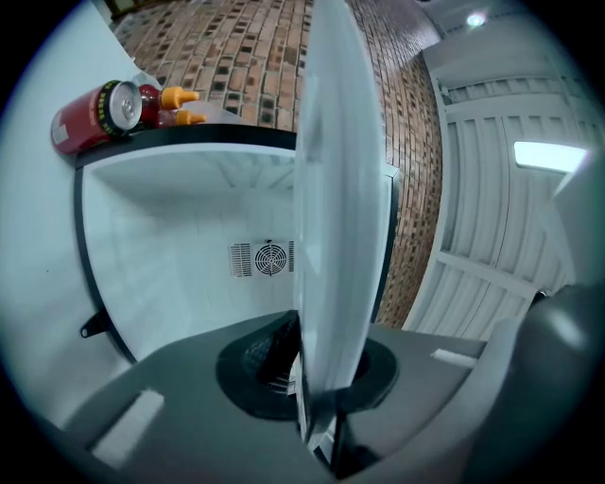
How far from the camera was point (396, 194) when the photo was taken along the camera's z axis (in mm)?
199

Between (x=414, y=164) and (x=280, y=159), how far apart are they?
0.987m

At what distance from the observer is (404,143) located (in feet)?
2.016

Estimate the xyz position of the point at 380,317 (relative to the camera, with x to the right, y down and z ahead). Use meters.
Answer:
(0.617, 0.599, 0.957)

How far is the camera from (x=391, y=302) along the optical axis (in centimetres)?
95.4

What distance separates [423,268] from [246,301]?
1.421m

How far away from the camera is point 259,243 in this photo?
33.7 cm

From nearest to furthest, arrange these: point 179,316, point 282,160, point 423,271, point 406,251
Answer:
point 282,160 → point 179,316 → point 406,251 → point 423,271

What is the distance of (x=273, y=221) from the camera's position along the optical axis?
336 millimetres

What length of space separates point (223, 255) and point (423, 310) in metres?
2.266

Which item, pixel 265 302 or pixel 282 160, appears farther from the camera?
pixel 265 302

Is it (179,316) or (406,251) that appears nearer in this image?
(179,316)

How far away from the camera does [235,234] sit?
1.028 ft

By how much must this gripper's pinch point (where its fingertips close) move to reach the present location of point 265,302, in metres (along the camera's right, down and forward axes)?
(-0.112, 0.122, 0.267)

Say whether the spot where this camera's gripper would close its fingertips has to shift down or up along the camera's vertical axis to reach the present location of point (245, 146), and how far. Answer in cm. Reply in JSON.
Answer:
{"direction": "up", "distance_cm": 14.2}

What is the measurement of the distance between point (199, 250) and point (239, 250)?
0.308 ft

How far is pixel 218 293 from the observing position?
12.81 inches

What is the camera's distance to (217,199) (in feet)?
0.849

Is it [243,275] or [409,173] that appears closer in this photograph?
[243,275]

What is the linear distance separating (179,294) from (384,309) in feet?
3.983

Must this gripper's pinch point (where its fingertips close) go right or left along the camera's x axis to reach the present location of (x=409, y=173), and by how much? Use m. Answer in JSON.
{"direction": "right", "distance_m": 0.636}

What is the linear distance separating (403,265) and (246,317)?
3.317ft

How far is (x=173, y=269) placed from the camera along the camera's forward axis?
0.264 m

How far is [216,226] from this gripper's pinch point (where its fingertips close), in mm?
283

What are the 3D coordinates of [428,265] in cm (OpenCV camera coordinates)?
(121.0, 23.0, 108.4)

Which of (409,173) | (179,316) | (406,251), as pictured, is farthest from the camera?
(406,251)

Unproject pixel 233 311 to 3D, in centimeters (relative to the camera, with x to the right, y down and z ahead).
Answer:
(-19.0, 19.5, 34.8)
